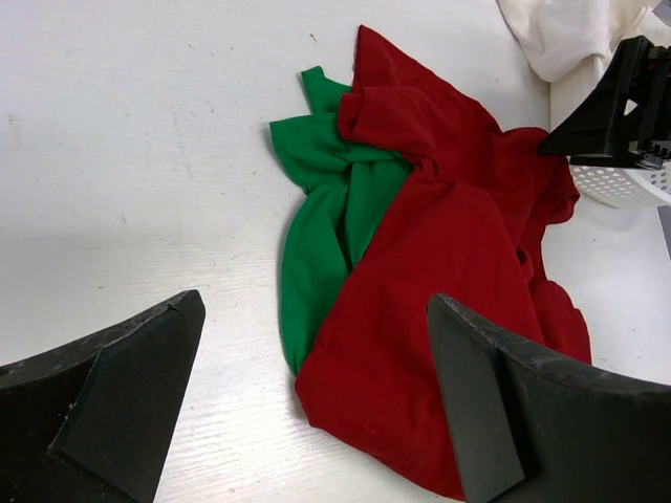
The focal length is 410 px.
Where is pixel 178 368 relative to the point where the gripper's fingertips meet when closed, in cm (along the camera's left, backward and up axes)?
(4.1, 2.1, -1.9)

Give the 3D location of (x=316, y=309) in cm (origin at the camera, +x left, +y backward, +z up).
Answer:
(1.0, -34.5, -4.5)

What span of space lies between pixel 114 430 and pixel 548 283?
0.42 metres

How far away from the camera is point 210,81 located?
35.6 centimetres

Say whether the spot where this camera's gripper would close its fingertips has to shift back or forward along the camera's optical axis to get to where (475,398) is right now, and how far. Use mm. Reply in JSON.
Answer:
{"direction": "back", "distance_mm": 48}

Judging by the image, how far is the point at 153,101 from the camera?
33.1 centimetres

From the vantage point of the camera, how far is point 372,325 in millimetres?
334

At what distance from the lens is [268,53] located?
387 mm

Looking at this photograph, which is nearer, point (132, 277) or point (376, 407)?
point (132, 277)

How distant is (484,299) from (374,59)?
266 mm

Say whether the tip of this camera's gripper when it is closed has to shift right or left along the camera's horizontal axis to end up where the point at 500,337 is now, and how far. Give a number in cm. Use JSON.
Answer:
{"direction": "right", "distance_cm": 4.7}

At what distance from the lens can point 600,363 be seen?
1.728ft

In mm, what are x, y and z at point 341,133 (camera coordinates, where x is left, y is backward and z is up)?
(-12, -377, 112)

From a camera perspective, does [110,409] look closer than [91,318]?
Yes

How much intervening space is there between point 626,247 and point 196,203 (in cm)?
60.8

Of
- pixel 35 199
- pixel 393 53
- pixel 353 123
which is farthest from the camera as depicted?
pixel 393 53

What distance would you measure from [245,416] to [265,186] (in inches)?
7.56

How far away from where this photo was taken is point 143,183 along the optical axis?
0.32m

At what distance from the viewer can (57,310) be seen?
278 mm

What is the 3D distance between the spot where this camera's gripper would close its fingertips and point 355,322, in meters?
0.19

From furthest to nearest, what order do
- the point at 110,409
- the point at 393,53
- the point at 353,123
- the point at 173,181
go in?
1. the point at 393,53
2. the point at 353,123
3. the point at 173,181
4. the point at 110,409

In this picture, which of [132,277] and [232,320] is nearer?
[132,277]

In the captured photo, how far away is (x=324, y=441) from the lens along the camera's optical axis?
0.34 meters

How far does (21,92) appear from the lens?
291 mm

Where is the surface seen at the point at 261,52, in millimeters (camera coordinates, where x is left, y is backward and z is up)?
(62, -383, 190)

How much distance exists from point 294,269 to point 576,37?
49.0 cm

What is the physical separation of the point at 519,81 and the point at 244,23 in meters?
0.38
